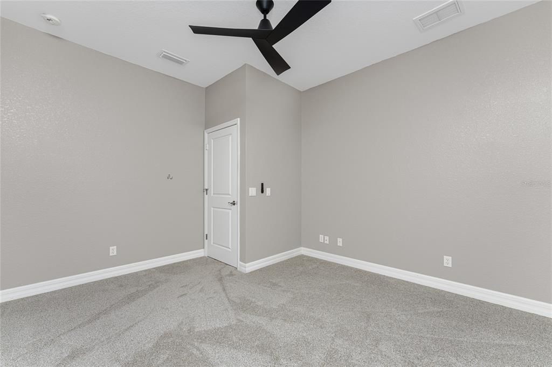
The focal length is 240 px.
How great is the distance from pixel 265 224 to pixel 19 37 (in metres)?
3.59

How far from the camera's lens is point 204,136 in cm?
422

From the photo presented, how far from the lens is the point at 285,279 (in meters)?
3.11

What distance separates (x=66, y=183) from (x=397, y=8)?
4087 mm

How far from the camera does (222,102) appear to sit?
3836 mm

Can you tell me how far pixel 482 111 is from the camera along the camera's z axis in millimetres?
2580

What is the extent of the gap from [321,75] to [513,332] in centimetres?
365

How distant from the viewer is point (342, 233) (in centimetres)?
374

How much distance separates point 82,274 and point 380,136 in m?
4.22

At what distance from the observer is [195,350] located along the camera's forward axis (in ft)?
5.73

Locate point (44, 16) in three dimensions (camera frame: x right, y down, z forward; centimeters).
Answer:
(-239, -172, 249)

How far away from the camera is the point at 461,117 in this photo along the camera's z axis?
8.88 feet

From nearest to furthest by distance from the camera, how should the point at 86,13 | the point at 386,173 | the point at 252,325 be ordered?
1. the point at 252,325
2. the point at 86,13
3. the point at 386,173

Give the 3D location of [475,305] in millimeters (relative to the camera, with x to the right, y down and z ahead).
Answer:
(1995, 1225, 2406)

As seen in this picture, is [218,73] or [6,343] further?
[218,73]

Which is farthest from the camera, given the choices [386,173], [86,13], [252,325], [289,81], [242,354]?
[289,81]

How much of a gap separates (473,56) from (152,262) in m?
4.80

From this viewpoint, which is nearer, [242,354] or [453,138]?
[242,354]

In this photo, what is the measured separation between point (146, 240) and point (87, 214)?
0.82 m

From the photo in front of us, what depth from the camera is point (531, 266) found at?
230 cm

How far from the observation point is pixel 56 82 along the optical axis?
9.25 ft

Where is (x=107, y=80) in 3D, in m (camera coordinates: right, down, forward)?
(-2.23, -1.37, 3.20)

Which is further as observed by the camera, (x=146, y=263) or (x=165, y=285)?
(x=146, y=263)
